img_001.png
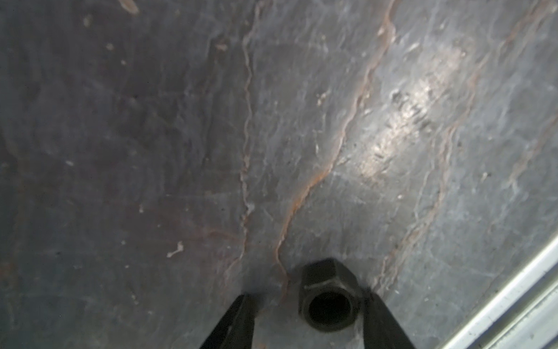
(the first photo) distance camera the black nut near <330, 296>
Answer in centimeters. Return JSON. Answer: {"value_cm": 8.6}
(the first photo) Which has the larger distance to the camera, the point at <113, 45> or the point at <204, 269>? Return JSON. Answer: {"value": "point at <204, 269>"}
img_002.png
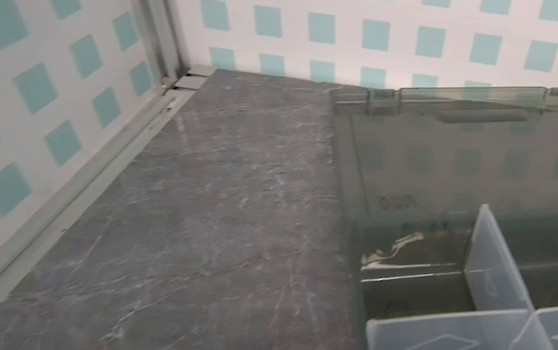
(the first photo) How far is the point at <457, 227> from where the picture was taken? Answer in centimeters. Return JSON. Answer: {"value_cm": 8.0}
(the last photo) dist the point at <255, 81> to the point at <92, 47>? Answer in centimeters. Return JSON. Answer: {"value_cm": 14.7}
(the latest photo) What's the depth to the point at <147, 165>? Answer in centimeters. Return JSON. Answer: {"value_cm": 34.8}
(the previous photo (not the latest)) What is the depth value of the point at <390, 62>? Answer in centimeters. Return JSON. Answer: {"value_cm": 6.8}
